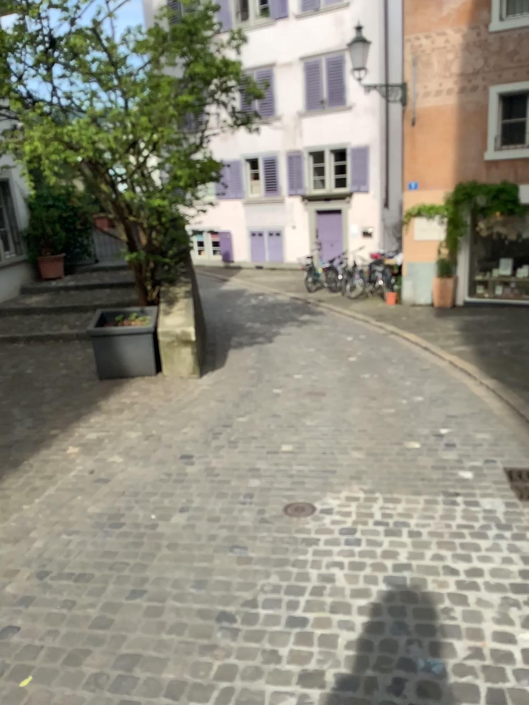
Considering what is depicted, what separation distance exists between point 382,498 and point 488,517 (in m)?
0.57

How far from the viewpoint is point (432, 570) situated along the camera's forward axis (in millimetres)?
2568

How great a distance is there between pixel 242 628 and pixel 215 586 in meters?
0.30

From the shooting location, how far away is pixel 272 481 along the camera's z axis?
3598 mm

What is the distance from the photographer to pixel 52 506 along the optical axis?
3418 mm

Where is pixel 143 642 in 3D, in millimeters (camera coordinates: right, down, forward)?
(-463, 1145, 2223)

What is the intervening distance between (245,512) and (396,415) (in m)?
2.01

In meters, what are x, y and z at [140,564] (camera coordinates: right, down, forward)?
(-0.58, 1.05, 2.74)

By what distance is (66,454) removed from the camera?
4.24 m

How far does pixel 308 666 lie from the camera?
2.05 meters

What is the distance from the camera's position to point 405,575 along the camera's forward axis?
100.0 inches

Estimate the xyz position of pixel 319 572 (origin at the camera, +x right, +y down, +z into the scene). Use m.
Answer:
(0.25, 1.03, 2.60)

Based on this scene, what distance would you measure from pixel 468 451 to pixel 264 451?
140cm

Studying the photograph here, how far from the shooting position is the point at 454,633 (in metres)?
2.16

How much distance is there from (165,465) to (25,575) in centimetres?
134

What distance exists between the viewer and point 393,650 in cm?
210

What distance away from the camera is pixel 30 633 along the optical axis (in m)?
2.30
